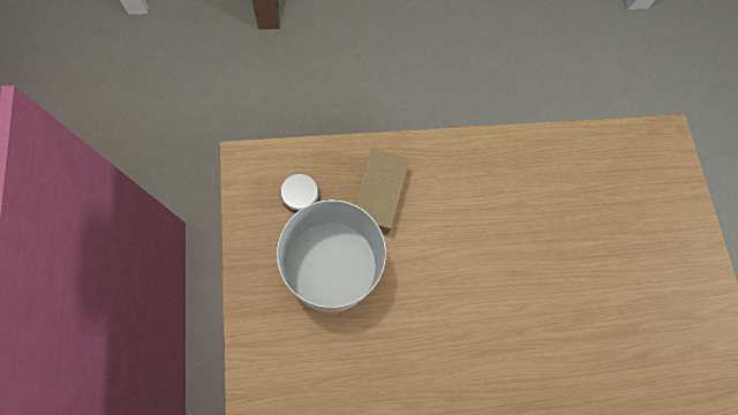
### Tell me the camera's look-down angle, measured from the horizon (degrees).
74 deg

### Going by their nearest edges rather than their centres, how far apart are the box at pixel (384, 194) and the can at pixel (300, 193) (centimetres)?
8.0 cm

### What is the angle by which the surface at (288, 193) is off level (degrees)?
1 deg

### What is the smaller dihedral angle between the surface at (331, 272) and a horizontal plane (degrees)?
0 deg

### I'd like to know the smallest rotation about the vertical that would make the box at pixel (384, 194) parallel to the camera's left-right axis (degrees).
75 deg

